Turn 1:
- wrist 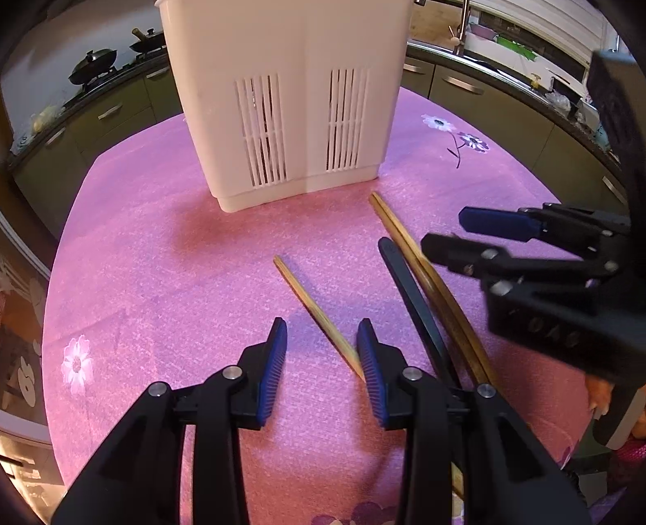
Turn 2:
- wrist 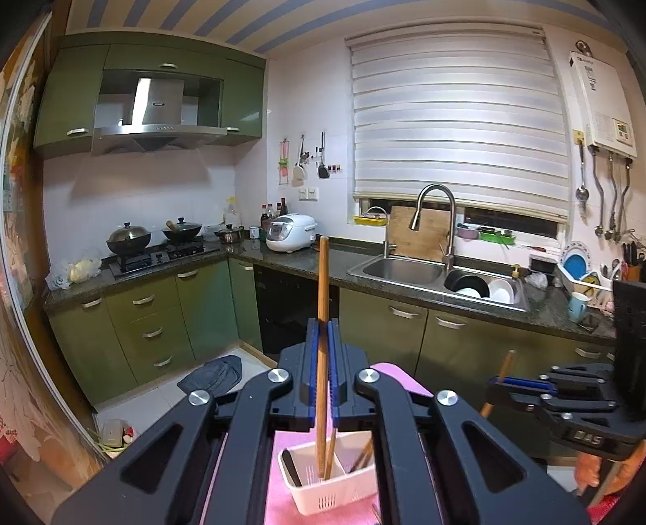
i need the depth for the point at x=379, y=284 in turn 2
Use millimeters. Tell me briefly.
Roughly 1007 mm from the viewpoint.
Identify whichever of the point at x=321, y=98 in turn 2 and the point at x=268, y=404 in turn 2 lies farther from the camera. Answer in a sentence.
I think the point at x=321, y=98 in turn 2.
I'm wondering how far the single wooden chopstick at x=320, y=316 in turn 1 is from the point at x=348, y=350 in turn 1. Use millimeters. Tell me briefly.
Best guess: 24 mm.
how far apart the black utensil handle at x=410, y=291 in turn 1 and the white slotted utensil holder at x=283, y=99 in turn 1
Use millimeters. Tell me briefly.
Estimated: 131 mm.
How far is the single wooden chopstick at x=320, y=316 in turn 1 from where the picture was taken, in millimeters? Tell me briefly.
Somewhere near 131 mm.
